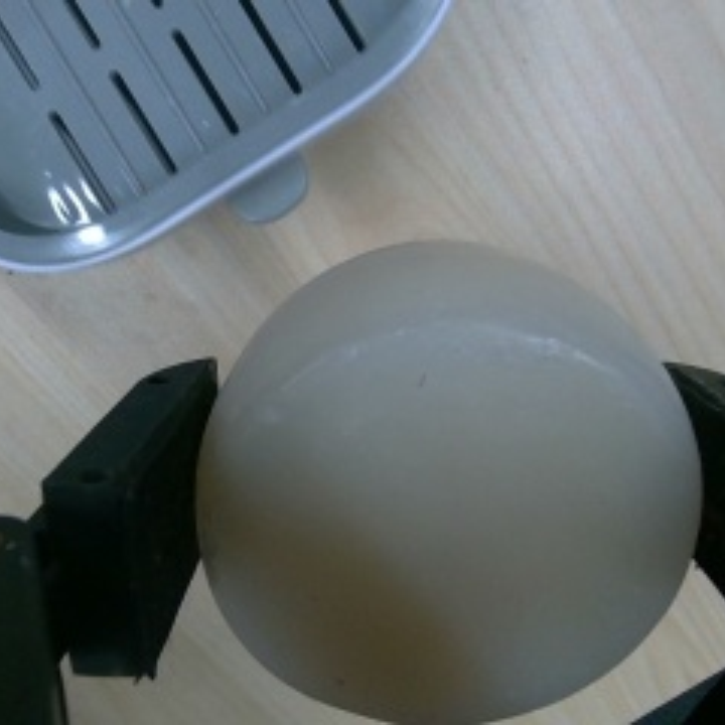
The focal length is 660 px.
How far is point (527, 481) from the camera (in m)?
0.076
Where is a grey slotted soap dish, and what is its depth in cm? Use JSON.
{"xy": [67, 119], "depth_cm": 15.1}
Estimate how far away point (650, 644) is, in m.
0.268
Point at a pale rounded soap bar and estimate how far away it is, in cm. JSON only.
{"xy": [448, 466], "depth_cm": 7.5}
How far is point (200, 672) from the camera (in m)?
0.246
